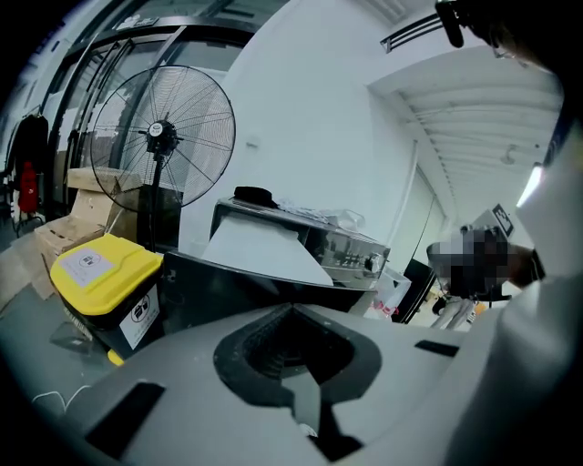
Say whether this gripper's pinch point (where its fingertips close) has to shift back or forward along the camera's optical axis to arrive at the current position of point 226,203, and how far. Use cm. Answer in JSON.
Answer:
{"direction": "forward", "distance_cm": 15.0}

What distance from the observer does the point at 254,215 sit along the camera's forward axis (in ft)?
0.947

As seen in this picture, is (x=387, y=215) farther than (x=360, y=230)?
Yes

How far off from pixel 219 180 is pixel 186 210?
0.315 meters

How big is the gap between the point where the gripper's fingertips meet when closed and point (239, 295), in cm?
5.4

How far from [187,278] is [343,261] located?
0.360m

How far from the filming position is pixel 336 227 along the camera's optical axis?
470mm

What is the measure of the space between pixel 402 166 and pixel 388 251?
5.760ft

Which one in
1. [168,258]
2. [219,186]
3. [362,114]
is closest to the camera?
[168,258]

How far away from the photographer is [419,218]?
2.172 metres

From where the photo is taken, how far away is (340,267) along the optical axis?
0.368 m

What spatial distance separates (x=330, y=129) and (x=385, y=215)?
1.210 meters

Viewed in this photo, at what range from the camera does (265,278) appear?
0.364 ft

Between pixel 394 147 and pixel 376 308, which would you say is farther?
pixel 394 147

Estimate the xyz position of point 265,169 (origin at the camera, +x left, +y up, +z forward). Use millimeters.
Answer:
(187, 472, 934)

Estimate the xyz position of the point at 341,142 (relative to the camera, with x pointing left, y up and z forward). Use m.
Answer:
(-0.443, 0.823, 1.051)

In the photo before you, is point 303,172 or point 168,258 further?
point 303,172

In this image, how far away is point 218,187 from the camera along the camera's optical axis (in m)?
0.852

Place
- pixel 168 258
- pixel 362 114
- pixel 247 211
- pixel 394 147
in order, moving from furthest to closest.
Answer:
pixel 394 147, pixel 362 114, pixel 247 211, pixel 168 258

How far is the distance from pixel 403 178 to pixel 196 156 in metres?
2.243

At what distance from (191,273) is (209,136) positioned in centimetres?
81.2

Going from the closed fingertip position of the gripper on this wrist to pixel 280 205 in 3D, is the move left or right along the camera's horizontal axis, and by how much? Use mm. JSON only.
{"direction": "left", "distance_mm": 50}

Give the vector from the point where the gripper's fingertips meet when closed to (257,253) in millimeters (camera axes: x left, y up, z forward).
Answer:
(52, 29, 64)

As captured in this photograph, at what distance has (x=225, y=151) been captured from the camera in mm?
626

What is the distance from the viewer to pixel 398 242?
200.7cm

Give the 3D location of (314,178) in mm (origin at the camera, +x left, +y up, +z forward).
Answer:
(-192, 460, 1077)

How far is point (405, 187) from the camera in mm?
1553
